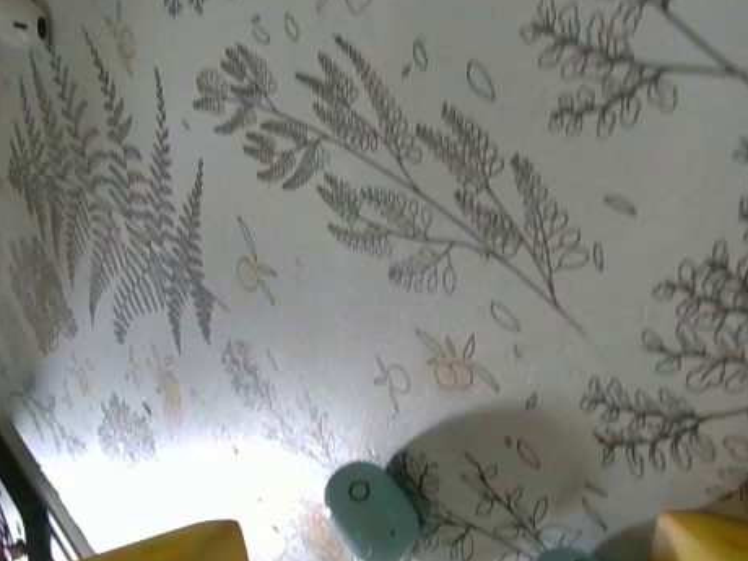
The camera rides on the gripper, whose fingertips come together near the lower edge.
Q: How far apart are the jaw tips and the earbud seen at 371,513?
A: about 3.2 centimetres
